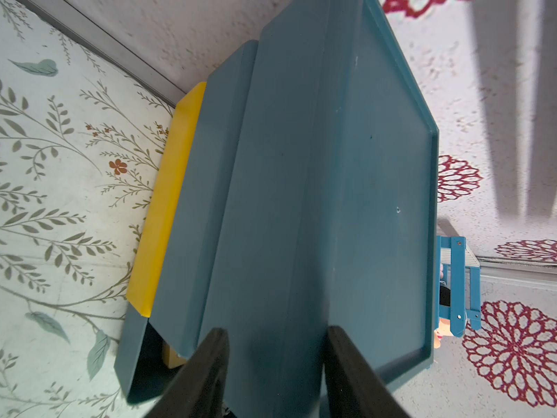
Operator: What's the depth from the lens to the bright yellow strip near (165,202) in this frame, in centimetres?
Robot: 20.4 centimeters.
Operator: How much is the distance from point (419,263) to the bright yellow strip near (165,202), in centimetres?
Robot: 22.2 centimeters.
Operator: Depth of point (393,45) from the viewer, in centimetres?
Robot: 15.7 centimeters.
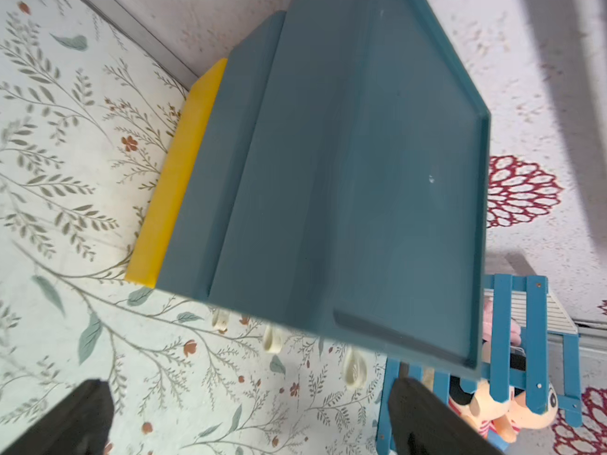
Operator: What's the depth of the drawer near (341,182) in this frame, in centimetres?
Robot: 14.1 centimeters.
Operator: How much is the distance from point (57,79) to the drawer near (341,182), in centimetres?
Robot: 26.0 centimeters.
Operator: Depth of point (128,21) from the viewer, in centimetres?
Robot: 28.3 centimeters.
